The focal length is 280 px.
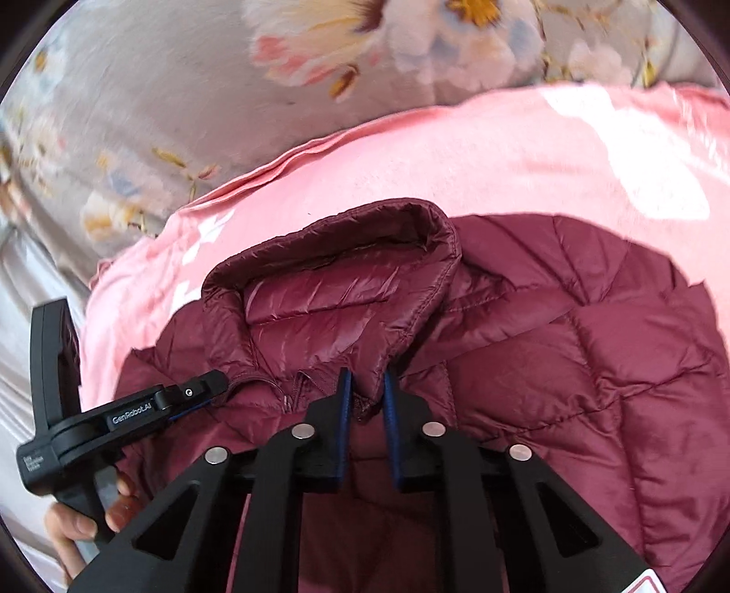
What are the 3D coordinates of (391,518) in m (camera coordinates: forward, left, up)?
(0.090, -0.010, -0.085)

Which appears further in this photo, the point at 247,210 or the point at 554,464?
the point at 247,210

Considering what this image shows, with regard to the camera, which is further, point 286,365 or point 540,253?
point 286,365

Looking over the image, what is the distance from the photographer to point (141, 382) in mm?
217

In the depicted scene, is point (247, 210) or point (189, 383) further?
point (247, 210)

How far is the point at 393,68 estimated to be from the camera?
0.786ft

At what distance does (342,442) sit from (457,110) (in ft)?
1.23

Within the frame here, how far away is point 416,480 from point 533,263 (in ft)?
0.40

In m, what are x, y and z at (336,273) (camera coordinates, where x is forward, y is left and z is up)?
(0.208, 0.023, 0.024)

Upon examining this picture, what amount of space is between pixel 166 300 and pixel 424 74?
47.5 cm

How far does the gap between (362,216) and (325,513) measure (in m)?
0.16

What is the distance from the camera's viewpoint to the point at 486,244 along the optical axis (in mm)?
147

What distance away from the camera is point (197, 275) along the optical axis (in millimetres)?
344

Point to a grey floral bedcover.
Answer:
[151,91]

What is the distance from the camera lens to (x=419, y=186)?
224 mm

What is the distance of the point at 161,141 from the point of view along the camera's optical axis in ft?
0.92

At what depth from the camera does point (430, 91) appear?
27.6 centimetres

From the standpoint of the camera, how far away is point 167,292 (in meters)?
0.36
